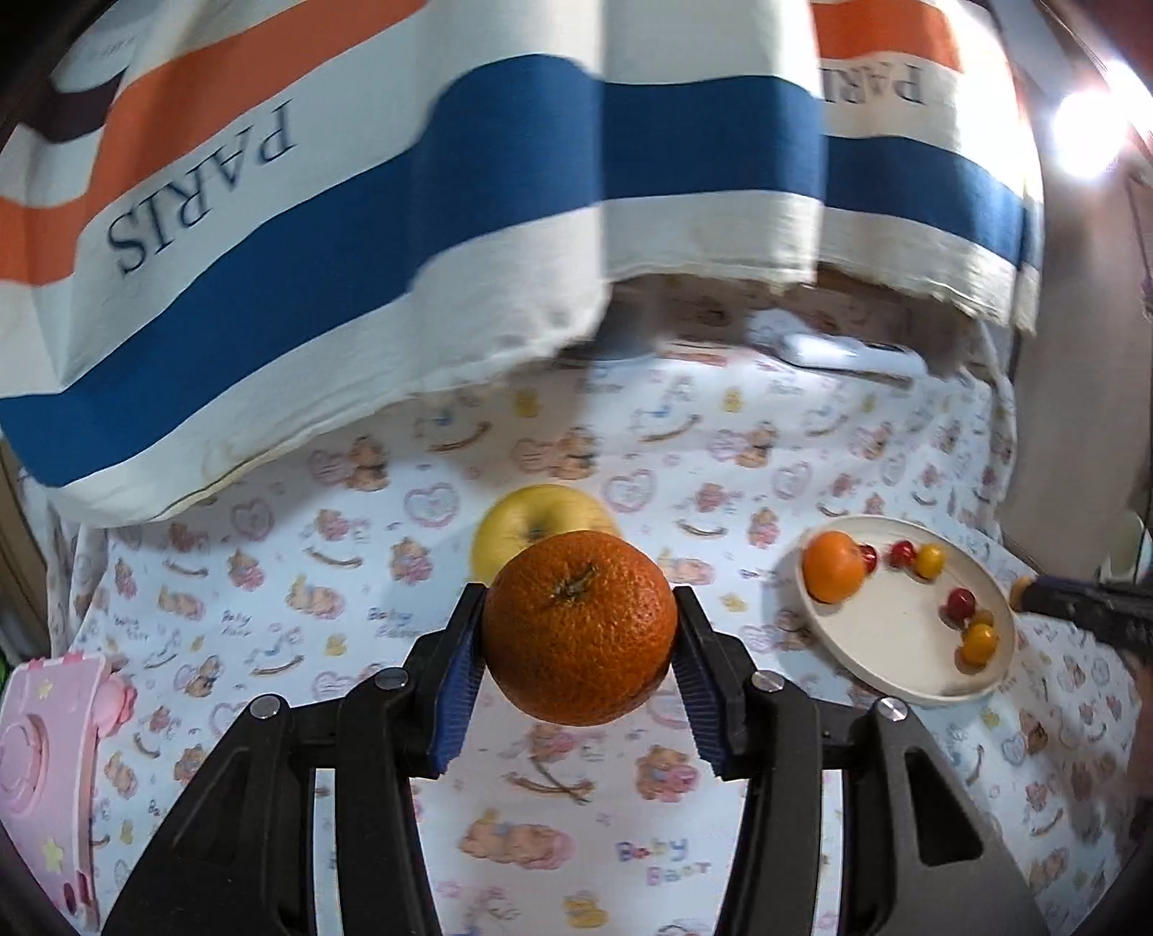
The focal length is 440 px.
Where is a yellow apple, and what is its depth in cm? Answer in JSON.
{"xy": [519, 523], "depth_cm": 23.9}
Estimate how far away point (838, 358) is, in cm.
27.0
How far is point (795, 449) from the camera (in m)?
0.30
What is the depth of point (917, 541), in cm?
29.8
